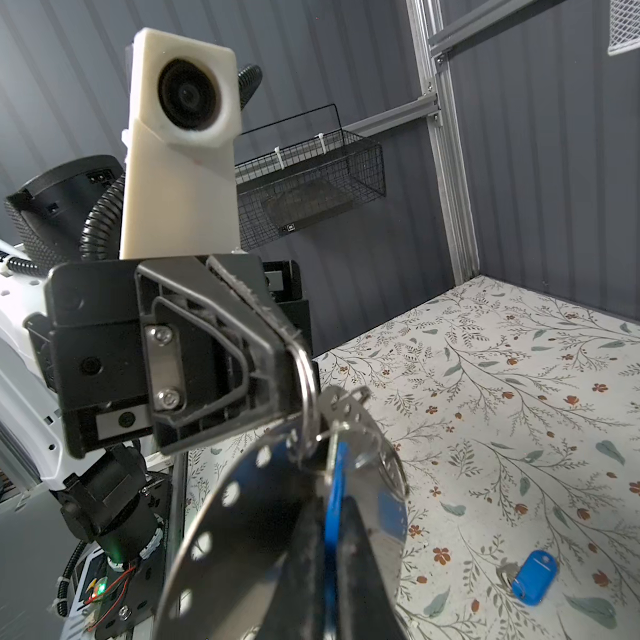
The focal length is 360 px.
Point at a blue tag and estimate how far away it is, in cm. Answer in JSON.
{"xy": [531, 582], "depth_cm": 30.9}
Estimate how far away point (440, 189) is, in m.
0.847
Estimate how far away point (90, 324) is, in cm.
12.6
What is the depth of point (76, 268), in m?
0.122
